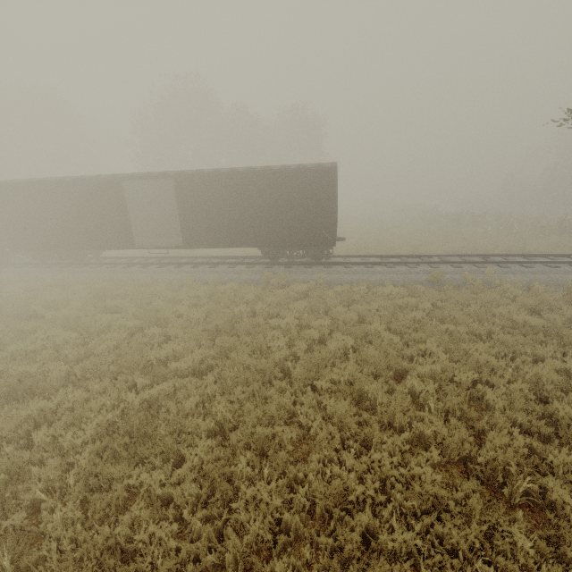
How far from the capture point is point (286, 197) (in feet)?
44.5

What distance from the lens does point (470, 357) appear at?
721cm

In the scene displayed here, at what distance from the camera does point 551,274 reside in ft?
41.7

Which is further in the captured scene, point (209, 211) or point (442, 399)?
point (209, 211)

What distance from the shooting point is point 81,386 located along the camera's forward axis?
7.22m

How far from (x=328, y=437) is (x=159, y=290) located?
34.6 ft

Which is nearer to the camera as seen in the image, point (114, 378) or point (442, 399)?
point (442, 399)

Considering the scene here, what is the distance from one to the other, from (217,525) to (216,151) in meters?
34.8

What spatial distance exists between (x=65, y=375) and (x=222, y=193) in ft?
32.2

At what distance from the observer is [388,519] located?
391cm

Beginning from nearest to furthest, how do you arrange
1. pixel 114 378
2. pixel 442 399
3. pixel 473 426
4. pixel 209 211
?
pixel 473 426
pixel 442 399
pixel 114 378
pixel 209 211

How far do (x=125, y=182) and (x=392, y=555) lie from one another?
20.6 metres

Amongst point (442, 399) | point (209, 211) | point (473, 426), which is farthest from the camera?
point (209, 211)

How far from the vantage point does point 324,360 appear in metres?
7.58

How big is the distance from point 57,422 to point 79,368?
1966 millimetres

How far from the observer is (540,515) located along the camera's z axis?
13.4ft

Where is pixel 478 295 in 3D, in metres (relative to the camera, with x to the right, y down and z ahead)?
(7.52, 0.37, 11.17)

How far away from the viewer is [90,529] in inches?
163

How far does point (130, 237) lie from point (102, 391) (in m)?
10.8

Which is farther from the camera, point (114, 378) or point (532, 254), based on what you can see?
point (532, 254)

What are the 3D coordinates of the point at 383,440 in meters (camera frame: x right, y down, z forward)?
(1.70, 2.67, 4.96)

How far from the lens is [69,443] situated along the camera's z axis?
5.03 meters
